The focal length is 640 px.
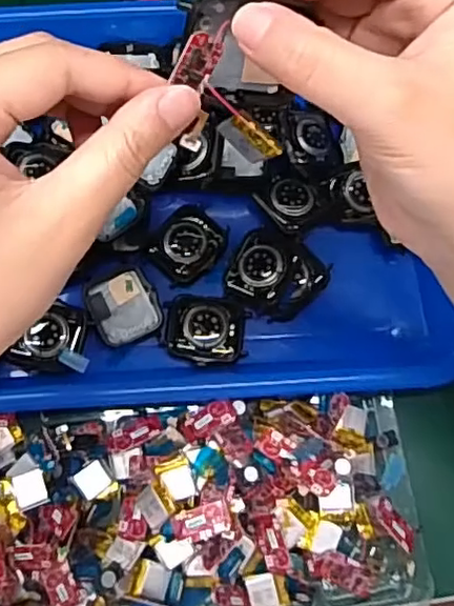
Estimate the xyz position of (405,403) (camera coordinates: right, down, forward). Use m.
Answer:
(0.105, 0.058, 0.405)

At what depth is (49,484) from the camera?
0.34 meters

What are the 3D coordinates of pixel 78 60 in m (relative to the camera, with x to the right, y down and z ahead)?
(-0.042, -0.068, 0.171)

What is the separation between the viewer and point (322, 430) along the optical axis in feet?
1.15

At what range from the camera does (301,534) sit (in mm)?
342

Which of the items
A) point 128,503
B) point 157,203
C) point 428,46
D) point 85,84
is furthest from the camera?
point 157,203

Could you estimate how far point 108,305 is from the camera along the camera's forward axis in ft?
1.18

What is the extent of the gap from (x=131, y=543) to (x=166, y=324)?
112 millimetres

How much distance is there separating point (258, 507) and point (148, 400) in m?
0.08

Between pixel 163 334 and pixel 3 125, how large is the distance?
0.683ft

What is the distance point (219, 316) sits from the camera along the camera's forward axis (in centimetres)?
35.7

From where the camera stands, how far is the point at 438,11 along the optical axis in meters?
0.20

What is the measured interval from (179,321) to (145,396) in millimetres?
45

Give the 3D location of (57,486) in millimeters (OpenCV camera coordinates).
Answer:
(-89, 94, 336)

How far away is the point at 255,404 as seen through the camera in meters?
0.36

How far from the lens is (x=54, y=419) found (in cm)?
35.3

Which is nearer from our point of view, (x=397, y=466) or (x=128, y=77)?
(x=128, y=77)

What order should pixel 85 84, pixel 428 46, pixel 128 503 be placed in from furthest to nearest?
pixel 128 503
pixel 428 46
pixel 85 84

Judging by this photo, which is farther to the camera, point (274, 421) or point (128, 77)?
point (274, 421)

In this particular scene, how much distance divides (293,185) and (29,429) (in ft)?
0.66

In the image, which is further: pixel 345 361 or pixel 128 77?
pixel 345 361

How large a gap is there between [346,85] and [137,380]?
22.4 cm

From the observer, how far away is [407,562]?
34.6 cm
